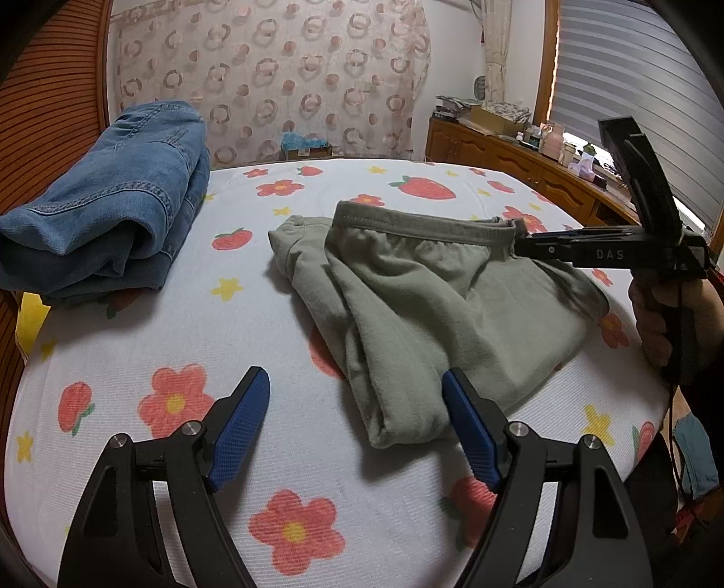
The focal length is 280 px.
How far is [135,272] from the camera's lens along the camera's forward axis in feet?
0.477

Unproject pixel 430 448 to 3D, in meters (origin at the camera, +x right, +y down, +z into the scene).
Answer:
(0.033, 0.062, 0.108)

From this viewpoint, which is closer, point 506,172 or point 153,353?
point 153,353

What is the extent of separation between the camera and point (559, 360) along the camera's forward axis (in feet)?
0.435

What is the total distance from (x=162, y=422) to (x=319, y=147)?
6.316 feet

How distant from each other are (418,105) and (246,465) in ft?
7.983

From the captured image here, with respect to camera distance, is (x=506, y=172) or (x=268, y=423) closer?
(x=268, y=423)

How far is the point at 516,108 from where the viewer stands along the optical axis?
4.551ft

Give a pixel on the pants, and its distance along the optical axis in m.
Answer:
(430,308), 0.120 m

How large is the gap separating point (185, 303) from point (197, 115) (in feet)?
0.850

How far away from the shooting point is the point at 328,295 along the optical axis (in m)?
0.134

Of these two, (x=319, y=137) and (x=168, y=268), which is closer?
(x=168, y=268)

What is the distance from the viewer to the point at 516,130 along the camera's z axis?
1379 millimetres

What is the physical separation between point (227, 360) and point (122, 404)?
68mm

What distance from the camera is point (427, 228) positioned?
143 millimetres

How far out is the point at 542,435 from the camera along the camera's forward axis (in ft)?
0.362

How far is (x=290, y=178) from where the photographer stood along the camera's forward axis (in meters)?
0.321

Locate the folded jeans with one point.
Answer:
(118, 195)

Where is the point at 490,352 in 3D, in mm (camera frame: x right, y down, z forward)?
(61, 21, 115)
